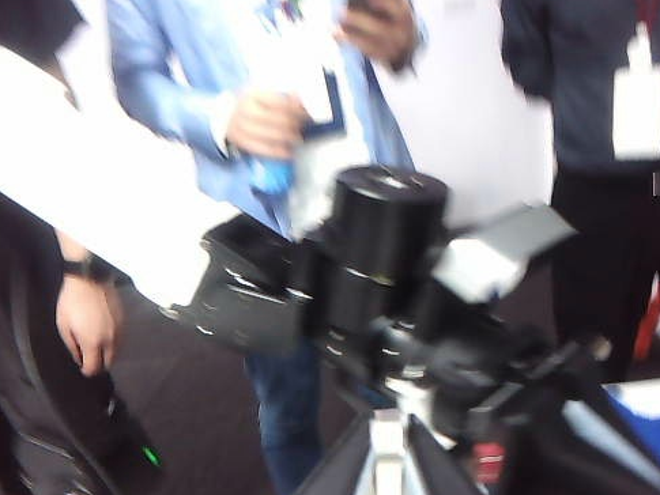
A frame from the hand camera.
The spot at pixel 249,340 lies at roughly 13.0in from the camera.
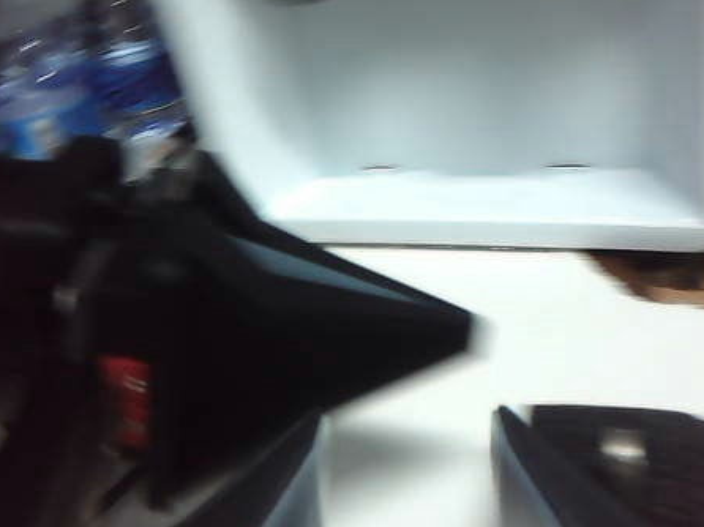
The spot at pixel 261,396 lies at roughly 6.3in from the camera.
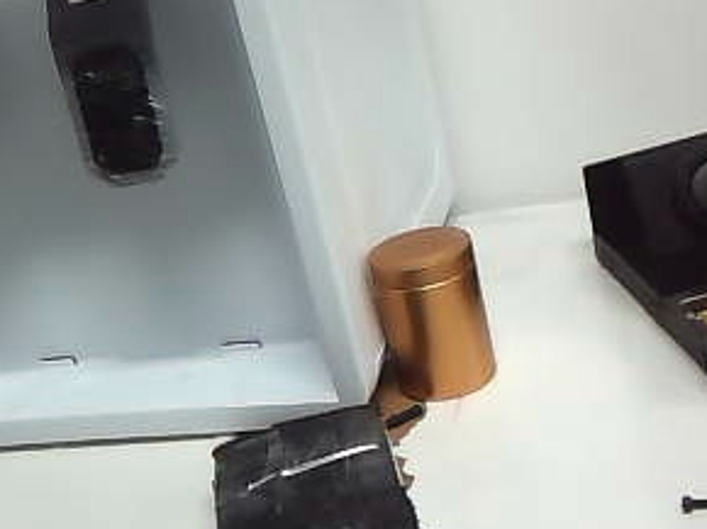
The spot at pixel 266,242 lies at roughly 19.3in from the camera.
